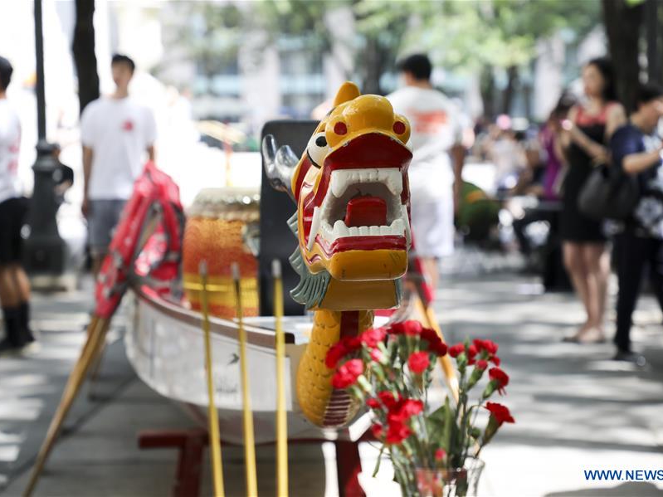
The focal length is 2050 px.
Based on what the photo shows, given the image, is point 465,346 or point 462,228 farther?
point 462,228

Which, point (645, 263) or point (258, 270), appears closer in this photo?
point (258, 270)

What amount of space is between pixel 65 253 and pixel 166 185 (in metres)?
11.0

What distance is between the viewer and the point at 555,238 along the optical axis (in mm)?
22092

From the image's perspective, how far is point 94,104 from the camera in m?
16.0

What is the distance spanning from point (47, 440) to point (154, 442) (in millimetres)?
916

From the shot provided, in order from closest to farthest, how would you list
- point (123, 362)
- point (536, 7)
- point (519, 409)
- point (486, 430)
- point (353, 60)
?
1. point (486, 430)
2. point (519, 409)
3. point (123, 362)
4. point (536, 7)
5. point (353, 60)

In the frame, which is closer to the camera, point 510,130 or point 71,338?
point 71,338

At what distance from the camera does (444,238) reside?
1476 centimetres

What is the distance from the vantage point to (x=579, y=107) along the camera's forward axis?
53.0 ft

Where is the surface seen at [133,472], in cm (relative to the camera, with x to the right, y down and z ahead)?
(-104, 117, 1075)

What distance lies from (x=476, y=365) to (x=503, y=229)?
889 inches

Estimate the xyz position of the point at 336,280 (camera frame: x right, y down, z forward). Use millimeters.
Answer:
(15, 97, 6174)

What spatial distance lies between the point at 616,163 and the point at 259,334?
6872 mm

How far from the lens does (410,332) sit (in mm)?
6082

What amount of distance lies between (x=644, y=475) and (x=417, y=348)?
3811 mm

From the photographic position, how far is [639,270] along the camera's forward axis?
48.1 ft

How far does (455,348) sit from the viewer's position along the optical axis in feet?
20.7

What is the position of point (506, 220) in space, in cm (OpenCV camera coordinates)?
(258, -42, 3029)

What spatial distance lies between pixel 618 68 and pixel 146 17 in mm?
32799

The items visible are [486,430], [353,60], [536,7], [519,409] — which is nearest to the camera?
[486,430]

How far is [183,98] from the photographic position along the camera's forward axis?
27.4m

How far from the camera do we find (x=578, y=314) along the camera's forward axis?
778 inches
